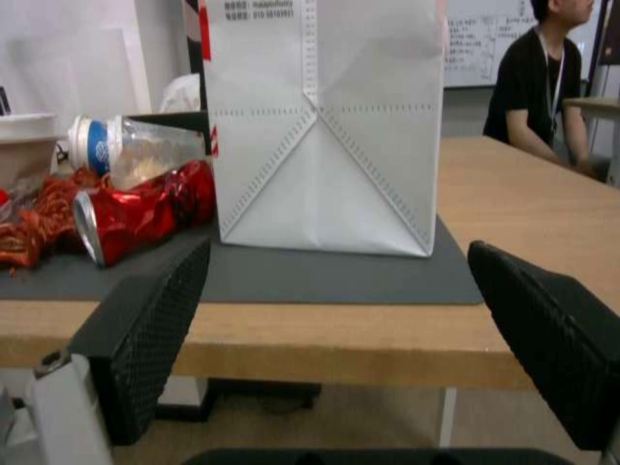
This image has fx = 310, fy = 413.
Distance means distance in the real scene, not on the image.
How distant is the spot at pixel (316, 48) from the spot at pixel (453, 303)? 175 mm
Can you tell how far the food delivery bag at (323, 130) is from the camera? 261 mm
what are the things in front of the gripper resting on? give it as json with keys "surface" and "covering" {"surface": "light wooden table", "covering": "dark grey mat"}
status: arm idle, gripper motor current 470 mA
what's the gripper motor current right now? 470 mA
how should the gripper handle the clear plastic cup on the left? grip it gently so it doesn't get squashed, and keep it level in case there's something left inside.
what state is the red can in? crushed and lying on its side
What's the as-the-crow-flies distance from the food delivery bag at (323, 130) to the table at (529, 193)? 280 mm
